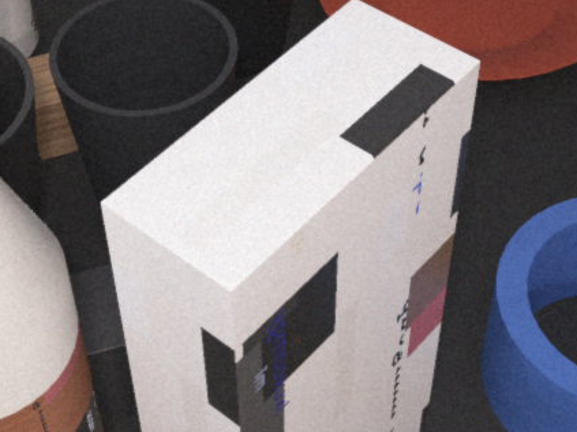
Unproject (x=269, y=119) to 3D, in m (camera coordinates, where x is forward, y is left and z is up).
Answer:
(0.287, 0.005, 0.023)

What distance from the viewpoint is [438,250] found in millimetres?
347

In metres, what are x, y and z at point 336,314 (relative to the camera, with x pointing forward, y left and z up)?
(0.309, -0.012, -0.025)

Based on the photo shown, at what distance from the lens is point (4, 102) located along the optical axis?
46.4 centimetres

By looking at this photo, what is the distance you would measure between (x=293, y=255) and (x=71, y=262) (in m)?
0.249

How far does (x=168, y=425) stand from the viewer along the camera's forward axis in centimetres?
32.8

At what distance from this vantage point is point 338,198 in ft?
0.901

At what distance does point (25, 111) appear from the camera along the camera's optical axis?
1.380ft

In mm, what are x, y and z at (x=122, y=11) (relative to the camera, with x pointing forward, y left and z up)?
(471, 65, 80)

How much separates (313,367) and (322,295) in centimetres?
2.8

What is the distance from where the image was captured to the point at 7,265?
0.975 ft

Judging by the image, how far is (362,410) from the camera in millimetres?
365

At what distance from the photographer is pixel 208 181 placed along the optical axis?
27.4cm

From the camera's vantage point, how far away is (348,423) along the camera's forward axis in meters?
0.361
